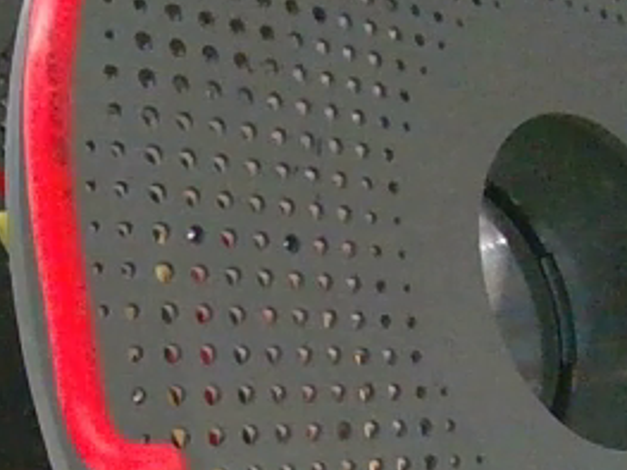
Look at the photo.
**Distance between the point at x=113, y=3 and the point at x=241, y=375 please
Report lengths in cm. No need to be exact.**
Roughly 4 centimetres

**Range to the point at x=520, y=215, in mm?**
Roughly 175 millimetres

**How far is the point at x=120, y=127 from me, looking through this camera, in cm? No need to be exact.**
Roughly 10 centimetres

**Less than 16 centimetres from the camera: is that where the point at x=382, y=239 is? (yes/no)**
Yes

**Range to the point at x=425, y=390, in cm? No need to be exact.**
Roughly 12 centimetres

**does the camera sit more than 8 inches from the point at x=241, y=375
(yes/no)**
No

